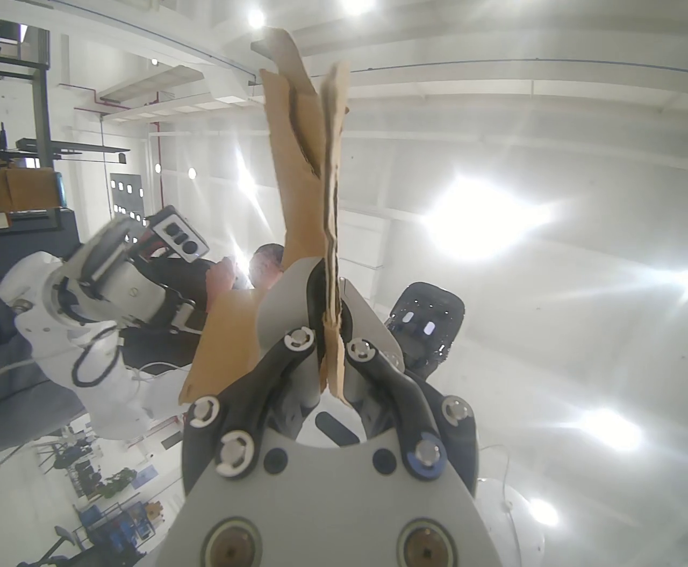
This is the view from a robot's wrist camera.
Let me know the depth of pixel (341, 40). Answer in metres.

About 4.040 metres.

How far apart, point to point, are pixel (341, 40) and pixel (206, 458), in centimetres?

Approximately 567.7 centimetres.

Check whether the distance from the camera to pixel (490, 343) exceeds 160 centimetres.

yes

